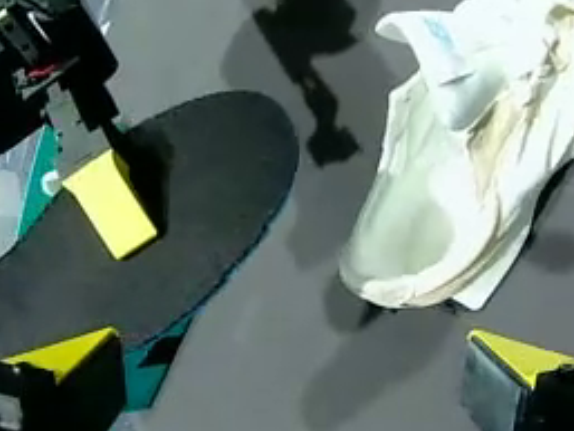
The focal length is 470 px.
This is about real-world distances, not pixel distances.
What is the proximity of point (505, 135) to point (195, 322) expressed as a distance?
1.497ft

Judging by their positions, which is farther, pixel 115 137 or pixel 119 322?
pixel 115 137

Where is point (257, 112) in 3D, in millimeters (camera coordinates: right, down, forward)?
(-13, -44, 202)

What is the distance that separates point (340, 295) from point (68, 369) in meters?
0.350

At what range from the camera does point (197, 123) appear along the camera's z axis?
0.673ft

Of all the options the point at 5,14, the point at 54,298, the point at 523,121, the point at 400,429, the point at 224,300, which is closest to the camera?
the point at 5,14

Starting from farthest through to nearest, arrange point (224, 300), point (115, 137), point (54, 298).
point (224, 300) > point (115, 137) > point (54, 298)

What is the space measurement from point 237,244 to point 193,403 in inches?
18.45

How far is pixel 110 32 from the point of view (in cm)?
87.5

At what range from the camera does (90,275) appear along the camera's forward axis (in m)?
0.187

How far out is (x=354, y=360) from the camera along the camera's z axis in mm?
404

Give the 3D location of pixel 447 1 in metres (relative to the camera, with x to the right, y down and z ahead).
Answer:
(0.134, -0.179, 0.351)

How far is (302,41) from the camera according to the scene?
1.550 feet

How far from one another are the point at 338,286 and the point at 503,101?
0.802 feet

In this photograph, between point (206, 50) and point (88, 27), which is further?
point (206, 50)

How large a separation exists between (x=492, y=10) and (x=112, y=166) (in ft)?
0.685

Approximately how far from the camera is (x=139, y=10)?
782 millimetres

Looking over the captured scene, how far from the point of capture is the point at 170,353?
60.2 centimetres

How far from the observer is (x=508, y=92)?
0.222 m

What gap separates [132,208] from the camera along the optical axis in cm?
18.5

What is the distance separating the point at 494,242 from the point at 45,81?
10.04 inches

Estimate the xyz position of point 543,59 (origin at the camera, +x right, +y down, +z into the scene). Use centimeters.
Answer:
(14.1, -8.4, 22.2)
